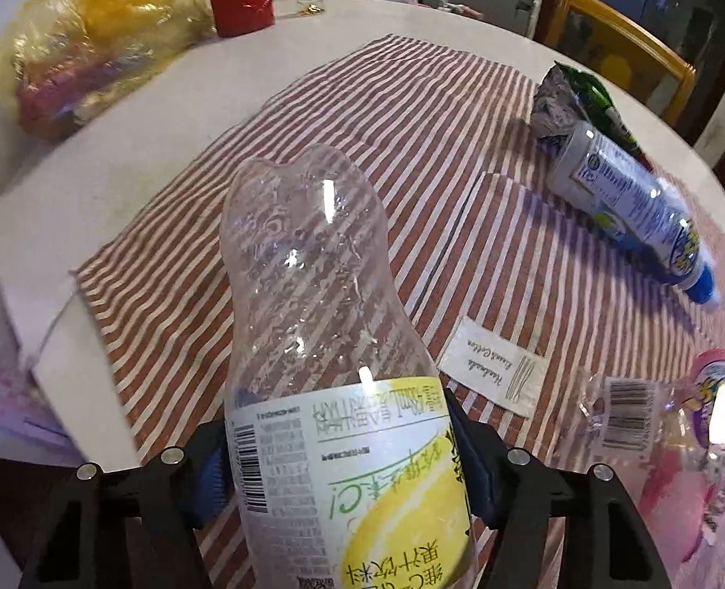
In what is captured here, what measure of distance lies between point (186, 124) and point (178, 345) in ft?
0.672

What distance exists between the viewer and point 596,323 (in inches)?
5.42

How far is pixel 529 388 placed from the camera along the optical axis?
0.122 meters

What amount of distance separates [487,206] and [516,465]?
0.463ft

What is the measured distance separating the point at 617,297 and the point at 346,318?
16.8cm

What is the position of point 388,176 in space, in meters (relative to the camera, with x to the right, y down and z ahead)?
(0.016, -0.069, 0.177)

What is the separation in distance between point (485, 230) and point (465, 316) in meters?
0.054

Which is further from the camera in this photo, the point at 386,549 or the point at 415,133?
the point at 415,133

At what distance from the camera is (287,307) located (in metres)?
0.091

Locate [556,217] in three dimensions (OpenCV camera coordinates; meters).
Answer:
(0.122, -0.049, 0.169)

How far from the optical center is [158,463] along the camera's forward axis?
0.064 meters

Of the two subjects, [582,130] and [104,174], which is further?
[104,174]

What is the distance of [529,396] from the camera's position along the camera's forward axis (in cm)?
12.1

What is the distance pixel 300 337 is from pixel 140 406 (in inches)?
3.86

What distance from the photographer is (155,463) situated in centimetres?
6.4

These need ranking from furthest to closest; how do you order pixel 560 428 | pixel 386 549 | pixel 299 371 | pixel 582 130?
pixel 582 130 > pixel 560 428 > pixel 299 371 > pixel 386 549

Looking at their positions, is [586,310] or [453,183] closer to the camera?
[586,310]

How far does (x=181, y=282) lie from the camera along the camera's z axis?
0.468ft

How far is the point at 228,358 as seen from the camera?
0.126 meters

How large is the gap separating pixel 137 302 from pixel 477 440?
0.166 meters

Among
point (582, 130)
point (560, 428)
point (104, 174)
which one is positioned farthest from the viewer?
point (104, 174)

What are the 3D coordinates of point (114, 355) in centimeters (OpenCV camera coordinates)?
(-12.6, 3.0, 12.4)

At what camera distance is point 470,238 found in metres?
0.158
